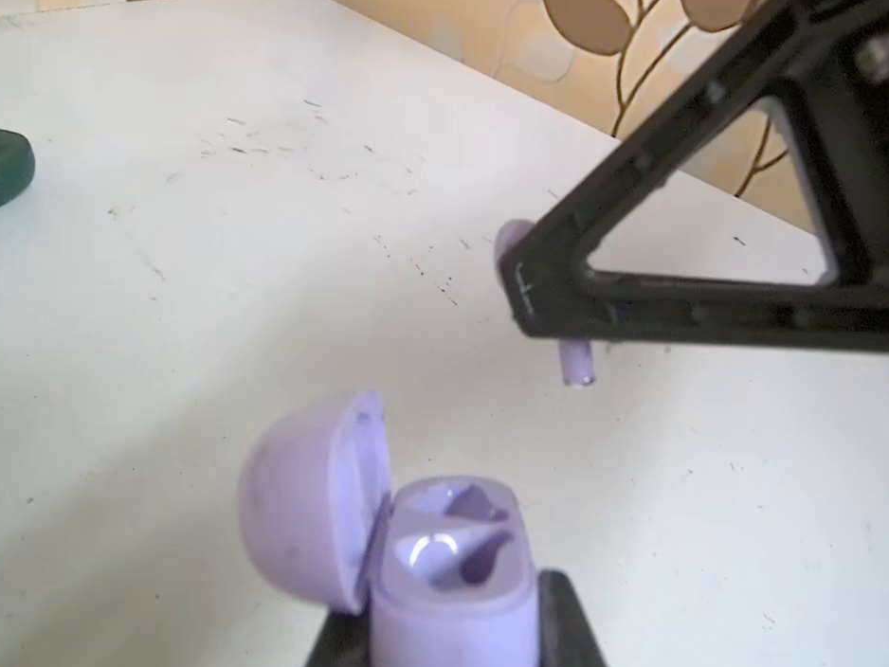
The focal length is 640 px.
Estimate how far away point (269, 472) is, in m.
0.08
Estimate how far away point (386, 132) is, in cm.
48.4
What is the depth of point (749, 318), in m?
0.10
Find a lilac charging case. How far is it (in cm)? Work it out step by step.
Pixel: (424, 552)
Opposite edges: (341, 610), (515, 498)
Size in the image = sqrt((515 - 341)**2 + (610 - 498)**2) = 207 px
Physical size ~ 2.5 cm
Distance = focal length * physical size / size in the image = 640 * 2.5 / 207 = 7.7 cm
